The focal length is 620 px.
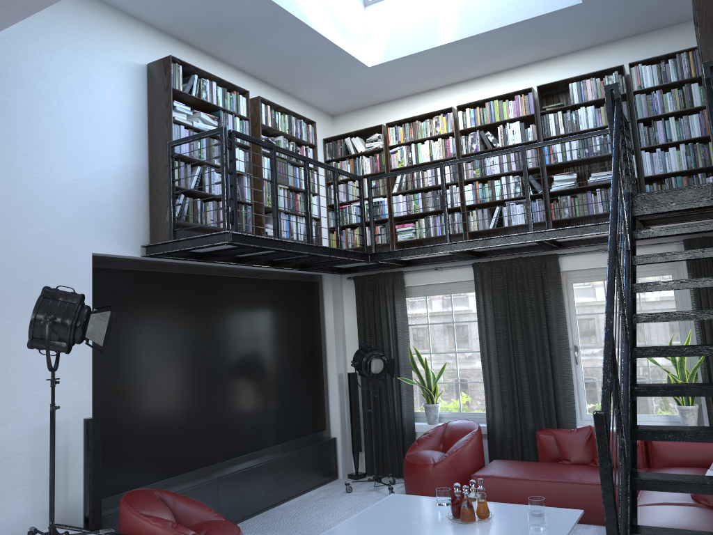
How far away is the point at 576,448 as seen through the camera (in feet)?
18.7

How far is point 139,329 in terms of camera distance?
516 cm

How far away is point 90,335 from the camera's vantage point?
3674 mm

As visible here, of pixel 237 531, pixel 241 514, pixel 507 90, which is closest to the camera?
pixel 237 531

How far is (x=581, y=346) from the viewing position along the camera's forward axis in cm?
645

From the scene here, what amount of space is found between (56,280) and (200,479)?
2274 mm

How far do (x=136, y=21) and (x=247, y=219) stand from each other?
1993mm

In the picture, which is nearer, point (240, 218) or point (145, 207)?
point (145, 207)

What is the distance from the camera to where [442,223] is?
692 cm

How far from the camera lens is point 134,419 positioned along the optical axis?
16.4 ft

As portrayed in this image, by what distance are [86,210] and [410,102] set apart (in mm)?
4214

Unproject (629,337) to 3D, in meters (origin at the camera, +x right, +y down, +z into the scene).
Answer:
(1.43, 0.50, 3.23)

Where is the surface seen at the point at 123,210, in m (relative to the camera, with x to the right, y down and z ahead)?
(-1.90, -0.26, 5.03)

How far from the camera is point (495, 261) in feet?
22.1

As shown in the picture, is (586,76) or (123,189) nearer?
(123,189)

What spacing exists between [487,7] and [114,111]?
363 cm

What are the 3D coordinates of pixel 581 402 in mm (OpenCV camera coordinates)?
(2326, 1654, 6370)

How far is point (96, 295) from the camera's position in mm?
4844

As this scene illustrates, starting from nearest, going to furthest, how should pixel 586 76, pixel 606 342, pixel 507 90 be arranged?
pixel 606 342 → pixel 586 76 → pixel 507 90

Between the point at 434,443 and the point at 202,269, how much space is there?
9.97 ft

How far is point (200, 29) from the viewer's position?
5657 millimetres

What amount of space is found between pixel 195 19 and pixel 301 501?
4821mm

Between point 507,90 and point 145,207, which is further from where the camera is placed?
point 507,90
